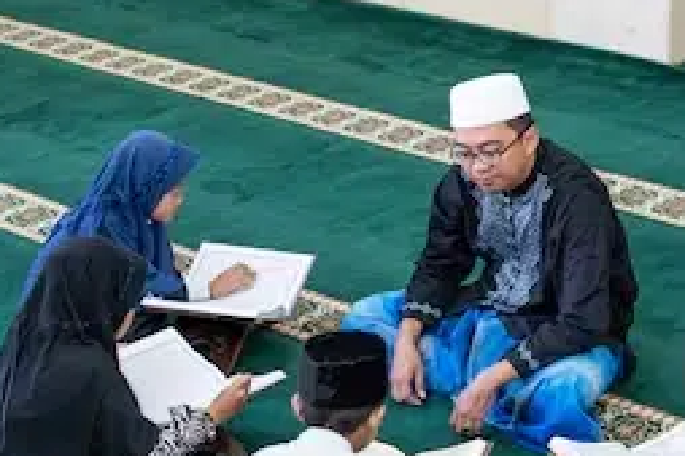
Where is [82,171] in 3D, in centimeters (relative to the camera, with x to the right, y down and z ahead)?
(-77, -17, 577)

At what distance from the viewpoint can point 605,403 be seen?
13.9 feet

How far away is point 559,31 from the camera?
6764 millimetres

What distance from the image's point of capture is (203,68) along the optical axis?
21.9 ft

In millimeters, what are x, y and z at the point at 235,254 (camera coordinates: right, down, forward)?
(-252, 64, 4636)

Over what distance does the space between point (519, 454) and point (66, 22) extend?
371 cm

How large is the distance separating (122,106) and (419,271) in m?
2.25

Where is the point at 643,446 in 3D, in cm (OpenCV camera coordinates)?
(57, 41, 373)

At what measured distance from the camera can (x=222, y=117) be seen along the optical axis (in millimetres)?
6173

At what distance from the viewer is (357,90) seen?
21.0ft

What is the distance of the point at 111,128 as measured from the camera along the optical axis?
20.1ft

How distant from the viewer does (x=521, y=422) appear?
409 centimetres

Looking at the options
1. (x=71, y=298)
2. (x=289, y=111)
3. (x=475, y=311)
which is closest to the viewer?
(x=71, y=298)

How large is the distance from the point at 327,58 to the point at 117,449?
127 inches

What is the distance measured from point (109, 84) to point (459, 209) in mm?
2561

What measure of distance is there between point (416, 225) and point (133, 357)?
1.38 m

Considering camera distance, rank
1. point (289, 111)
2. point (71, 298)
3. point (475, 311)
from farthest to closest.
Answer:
point (289, 111) → point (475, 311) → point (71, 298)

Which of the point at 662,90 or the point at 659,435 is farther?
the point at 662,90

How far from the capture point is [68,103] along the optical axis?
6.38 metres

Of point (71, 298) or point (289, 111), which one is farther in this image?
point (289, 111)

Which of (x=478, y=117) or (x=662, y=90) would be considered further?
(x=662, y=90)

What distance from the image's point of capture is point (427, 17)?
713cm

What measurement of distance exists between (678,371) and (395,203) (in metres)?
1.24
